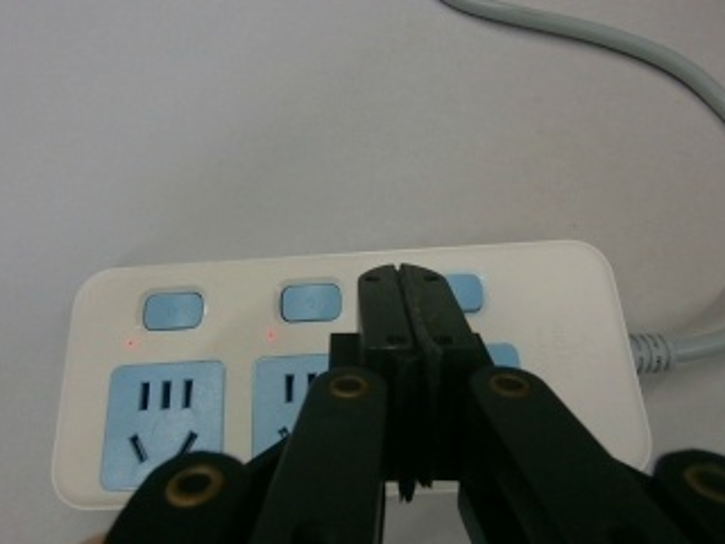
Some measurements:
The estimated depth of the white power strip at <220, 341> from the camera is 14 centimeters.
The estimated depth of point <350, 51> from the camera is 22 centimeters.
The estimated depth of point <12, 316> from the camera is 18 centimeters.
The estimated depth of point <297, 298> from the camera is 15 centimeters.
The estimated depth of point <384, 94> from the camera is 21 centimeters.
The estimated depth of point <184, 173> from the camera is 20 centimeters.
